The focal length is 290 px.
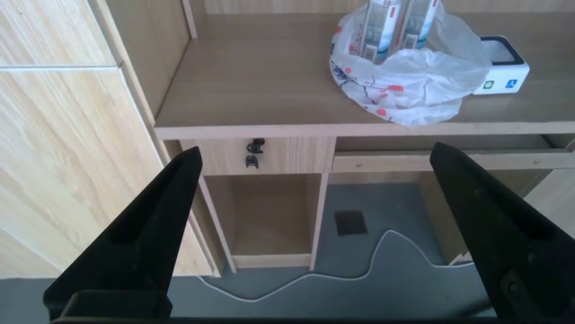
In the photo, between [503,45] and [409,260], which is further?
[409,260]

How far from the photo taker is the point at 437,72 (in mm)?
490

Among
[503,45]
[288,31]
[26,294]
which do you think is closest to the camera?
[503,45]

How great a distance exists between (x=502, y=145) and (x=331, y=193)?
679 millimetres

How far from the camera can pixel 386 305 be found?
966 mm

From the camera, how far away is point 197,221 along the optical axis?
738 mm

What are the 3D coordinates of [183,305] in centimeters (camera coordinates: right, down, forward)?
(-32.6, 43.5, 94.9)

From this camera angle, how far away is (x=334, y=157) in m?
0.588

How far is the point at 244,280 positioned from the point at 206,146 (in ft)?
2.031

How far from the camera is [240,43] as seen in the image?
67.7 cm

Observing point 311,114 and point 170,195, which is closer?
point 170,195

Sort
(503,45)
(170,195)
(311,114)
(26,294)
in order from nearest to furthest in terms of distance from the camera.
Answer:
(170,195), (311,114), (503,45), (26,294)

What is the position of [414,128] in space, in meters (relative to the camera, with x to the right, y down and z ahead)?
(0.225, -0.071, 0.515)

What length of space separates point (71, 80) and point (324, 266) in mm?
888

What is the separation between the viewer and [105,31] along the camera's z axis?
1.273 ft

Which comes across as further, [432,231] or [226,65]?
[432,231]

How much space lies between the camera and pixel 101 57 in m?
0.408

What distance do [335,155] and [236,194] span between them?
0.561 meters

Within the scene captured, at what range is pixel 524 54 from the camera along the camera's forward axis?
675 mm

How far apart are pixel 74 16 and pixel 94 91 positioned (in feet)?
0.357

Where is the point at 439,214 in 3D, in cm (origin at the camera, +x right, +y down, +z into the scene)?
(56.8, 16.7, 108.9)

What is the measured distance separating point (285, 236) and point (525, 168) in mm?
661

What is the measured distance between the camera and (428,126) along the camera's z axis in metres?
0.515
